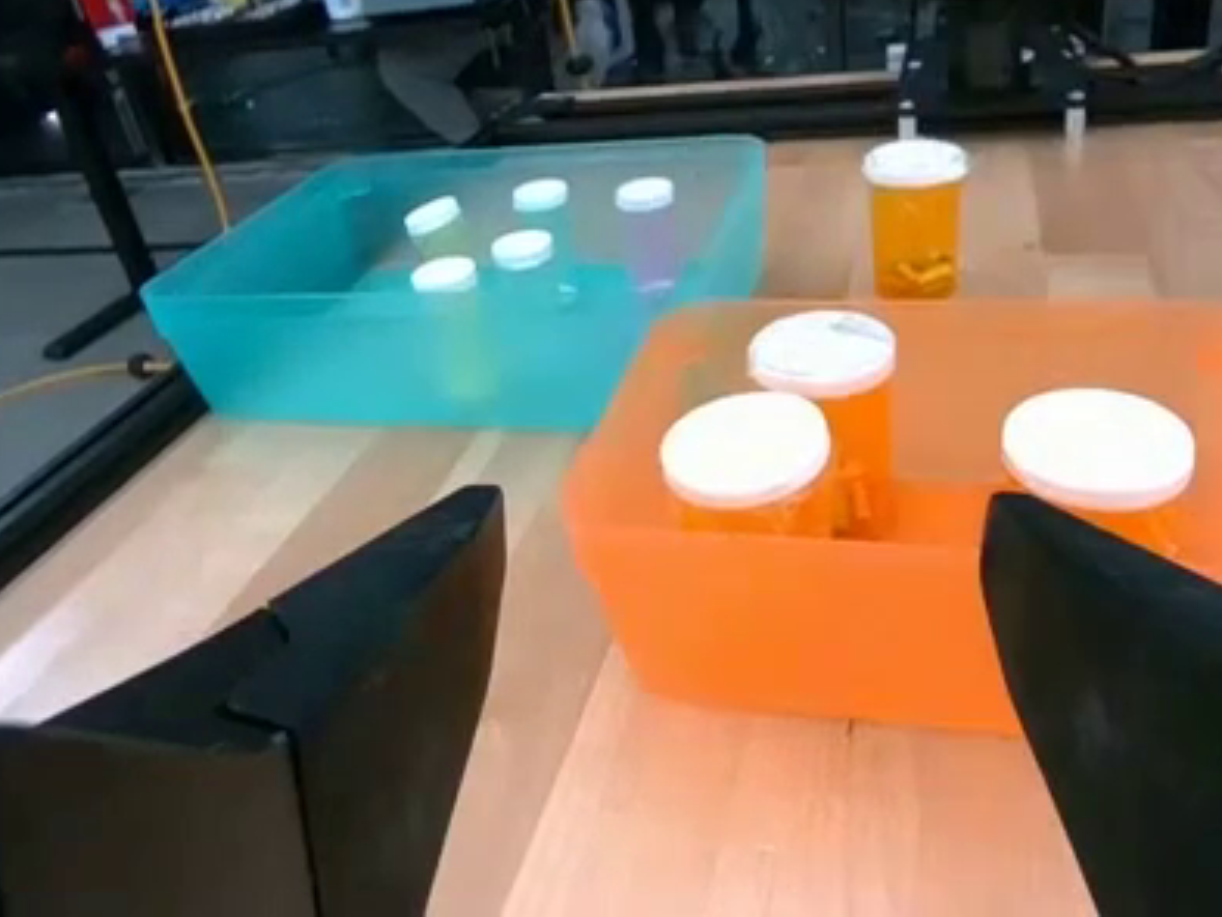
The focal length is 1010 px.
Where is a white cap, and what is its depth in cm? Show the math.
Location: (1096, 446)
Opposite edges: (1005, 450), (1195, 450)
Span in the image = 1195 - 1005 = 190 px
Real span ≈ 4.7 cm
Depth = focal length * real span / span in the image = 1010 * 4.7 / 190 = 25.0 cm
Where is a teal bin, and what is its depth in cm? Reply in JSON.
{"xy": [293, 321], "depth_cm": 42.5}
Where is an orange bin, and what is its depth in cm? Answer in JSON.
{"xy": [769, 623], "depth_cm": 27.2}
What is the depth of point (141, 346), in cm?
265.1
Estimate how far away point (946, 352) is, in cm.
34.6
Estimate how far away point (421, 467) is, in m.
0.42
